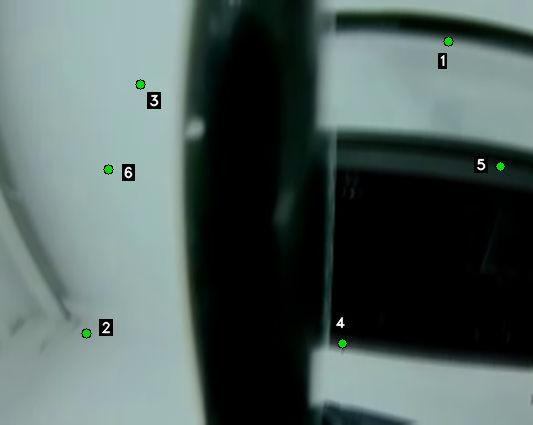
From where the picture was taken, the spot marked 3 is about 81.1 centimetres away.
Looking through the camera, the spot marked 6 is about 100.2 centimetres away.
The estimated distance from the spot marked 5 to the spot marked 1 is 34.9 centimetres.
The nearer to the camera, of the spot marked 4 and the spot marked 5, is the spot marked 5.
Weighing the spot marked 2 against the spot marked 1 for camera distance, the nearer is the spot marked 1.
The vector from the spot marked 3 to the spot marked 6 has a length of 35.6 centimetres.
